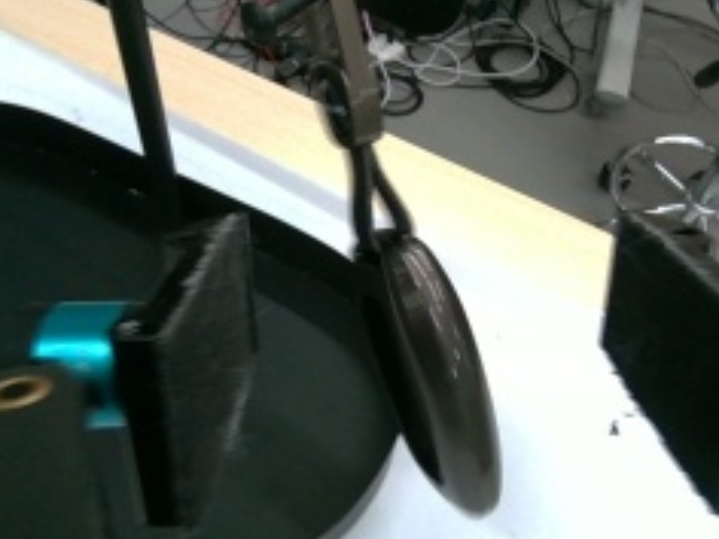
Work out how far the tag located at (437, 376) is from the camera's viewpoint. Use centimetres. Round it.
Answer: 18 cm.
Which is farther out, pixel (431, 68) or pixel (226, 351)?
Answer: Pixel (431, 68).
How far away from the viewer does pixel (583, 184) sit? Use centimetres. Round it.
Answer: 135 cm.
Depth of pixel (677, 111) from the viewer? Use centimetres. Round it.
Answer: 153 cm.
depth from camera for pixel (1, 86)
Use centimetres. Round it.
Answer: 39 cm.
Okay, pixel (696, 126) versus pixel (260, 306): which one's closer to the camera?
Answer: Pixel (260, 306).
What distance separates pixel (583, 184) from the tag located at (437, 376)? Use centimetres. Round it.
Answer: 126 cm.
